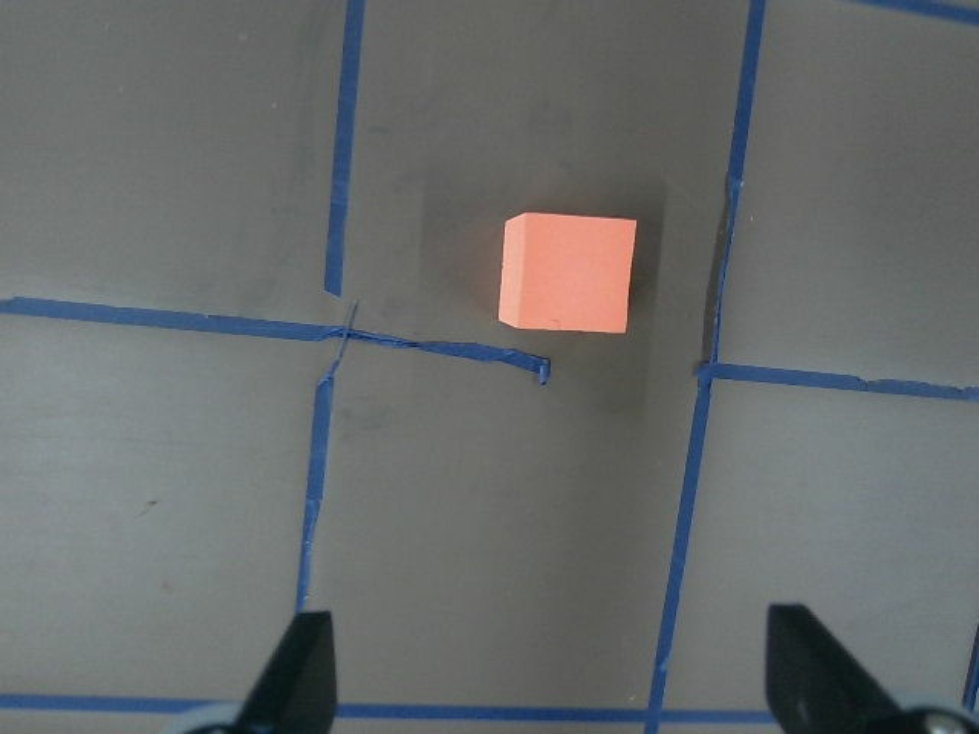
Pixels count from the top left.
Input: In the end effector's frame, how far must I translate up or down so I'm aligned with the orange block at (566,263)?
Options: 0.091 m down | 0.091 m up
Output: 0.091 m up
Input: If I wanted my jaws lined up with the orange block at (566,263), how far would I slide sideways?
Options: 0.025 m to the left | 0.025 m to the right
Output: 0.025 m to the right
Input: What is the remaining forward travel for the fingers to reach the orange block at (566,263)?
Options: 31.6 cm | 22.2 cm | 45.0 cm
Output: 22.2 cm
